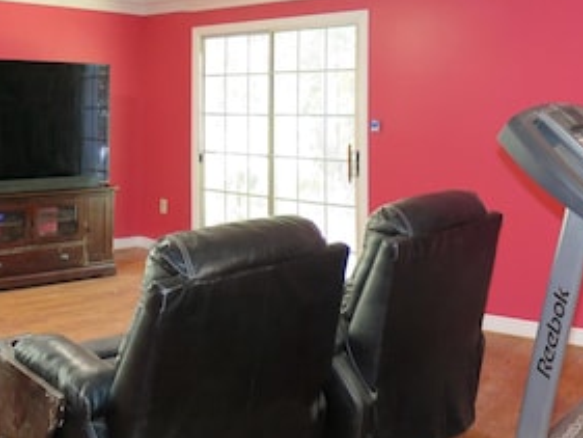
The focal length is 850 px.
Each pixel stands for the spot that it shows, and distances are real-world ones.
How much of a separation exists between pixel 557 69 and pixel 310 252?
10.7 feet

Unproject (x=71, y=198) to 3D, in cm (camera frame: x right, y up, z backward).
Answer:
(-172, 16, -654)

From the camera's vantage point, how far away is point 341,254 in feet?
8.13

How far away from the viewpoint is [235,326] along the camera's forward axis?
2.20 metres

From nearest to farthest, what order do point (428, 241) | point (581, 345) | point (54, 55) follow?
point (428, 241) < point (581, 345) < point (54, 55)

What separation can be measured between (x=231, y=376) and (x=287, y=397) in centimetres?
30

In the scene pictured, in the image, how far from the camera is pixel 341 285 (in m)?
2.55

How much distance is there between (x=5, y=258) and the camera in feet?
20.2

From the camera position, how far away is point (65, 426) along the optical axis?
86.6 inches

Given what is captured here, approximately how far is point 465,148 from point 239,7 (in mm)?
2412

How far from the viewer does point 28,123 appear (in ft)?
21.2

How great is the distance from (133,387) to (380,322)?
989mm

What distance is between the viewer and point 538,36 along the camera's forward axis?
16.9ft

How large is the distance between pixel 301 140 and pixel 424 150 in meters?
1.19

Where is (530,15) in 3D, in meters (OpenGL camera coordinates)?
(1.42, 1.21, -5.16)

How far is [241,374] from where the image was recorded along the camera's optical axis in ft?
7.53

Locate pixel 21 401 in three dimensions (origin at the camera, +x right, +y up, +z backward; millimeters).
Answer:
(-725, -490, -2228)

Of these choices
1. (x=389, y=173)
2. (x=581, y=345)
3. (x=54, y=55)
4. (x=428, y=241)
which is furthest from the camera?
(x=54, y=55)

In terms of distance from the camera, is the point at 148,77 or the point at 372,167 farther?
the point at 148,77

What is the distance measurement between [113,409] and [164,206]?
223 inches

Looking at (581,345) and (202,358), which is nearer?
(202,358)

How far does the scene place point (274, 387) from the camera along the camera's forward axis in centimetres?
243

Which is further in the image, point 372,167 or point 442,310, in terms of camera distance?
point 372,167
